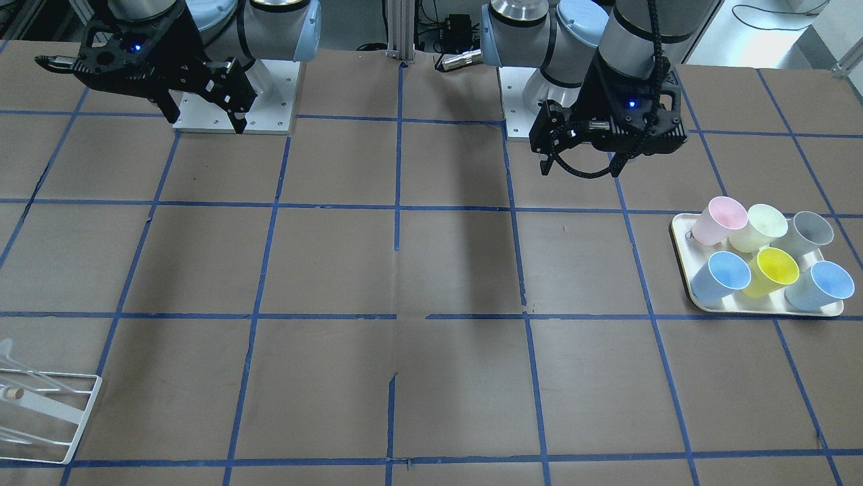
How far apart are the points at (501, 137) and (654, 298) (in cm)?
47.7
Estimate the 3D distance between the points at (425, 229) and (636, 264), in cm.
42.5
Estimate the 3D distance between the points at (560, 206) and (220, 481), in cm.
78.7
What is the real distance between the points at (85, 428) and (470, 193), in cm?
78.4
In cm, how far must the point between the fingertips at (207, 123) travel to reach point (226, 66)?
11.9
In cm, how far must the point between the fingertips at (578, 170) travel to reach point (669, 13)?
24.3
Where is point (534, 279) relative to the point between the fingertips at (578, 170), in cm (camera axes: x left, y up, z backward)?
-0.6, -16.3, -28.9
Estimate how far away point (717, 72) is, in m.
1.225
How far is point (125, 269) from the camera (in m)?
0.869
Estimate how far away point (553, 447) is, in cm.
75.5
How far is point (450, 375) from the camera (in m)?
0.802
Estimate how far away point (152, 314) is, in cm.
83.2
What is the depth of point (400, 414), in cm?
76.8
